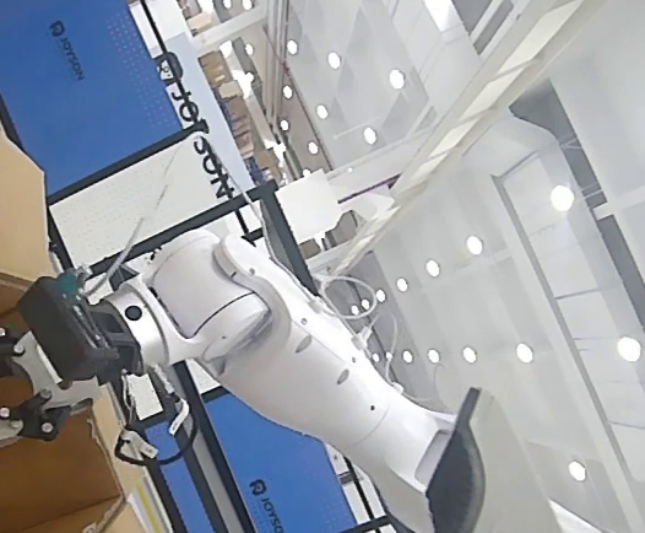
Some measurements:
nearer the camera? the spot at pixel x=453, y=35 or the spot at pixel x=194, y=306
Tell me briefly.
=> the spot at pixel x=194, y=306
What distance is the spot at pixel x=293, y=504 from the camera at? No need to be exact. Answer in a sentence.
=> It's 319 centimeters away.
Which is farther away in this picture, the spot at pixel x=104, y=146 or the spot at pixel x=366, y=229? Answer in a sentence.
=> The spot at pixel x=366, y=229 is further away.
